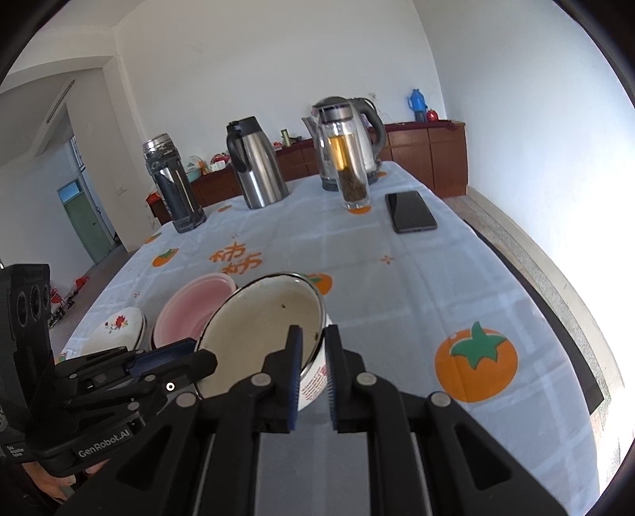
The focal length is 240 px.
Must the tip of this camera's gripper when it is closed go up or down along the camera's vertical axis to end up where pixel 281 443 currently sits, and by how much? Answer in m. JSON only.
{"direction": "down", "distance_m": 0.109}

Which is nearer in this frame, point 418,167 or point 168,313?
point 168,313

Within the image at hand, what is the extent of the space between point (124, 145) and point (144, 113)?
1.890 feet

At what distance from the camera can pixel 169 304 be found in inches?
10.54

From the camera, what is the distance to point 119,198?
286.4 centimetres

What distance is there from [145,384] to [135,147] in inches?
145.02

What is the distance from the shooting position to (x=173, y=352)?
0.151 metres

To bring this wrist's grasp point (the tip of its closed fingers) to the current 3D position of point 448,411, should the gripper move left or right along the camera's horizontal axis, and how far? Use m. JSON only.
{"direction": "right", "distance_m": 0.042}

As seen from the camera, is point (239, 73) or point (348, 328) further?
point (239, 73)

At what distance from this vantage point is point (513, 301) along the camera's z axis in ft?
0.667

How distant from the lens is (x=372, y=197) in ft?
1.692

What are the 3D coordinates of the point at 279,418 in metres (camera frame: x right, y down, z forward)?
(-0.010, 0.046, 0.066)

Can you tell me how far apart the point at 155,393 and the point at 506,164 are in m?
2.134

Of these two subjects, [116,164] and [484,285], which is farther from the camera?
[116,164]

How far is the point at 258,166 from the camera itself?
1.949 feet

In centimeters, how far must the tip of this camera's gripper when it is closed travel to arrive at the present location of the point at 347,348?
11.7

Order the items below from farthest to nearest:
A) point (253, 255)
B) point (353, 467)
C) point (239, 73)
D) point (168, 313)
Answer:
point (239, 73), point (253, 255), point (168, 313), point (353, 467)

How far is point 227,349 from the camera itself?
0.163 metres

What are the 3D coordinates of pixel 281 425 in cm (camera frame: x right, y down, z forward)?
(-0.9, 4.9, 6.6)

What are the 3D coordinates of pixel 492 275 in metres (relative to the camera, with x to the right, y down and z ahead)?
(0.227, 0.004, 0.243)

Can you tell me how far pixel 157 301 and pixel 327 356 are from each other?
0.435 m

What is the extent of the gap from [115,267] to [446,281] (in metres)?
4.900

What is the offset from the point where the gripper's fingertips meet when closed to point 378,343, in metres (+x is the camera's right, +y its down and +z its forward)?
(0.066, 0.035, 0.098)

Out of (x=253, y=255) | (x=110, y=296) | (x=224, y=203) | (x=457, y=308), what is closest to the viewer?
(x=457, y=308)

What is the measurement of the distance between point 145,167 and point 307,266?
345.8cm

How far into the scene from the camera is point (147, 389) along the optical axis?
0.325 ft

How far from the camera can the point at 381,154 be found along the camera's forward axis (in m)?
2.019
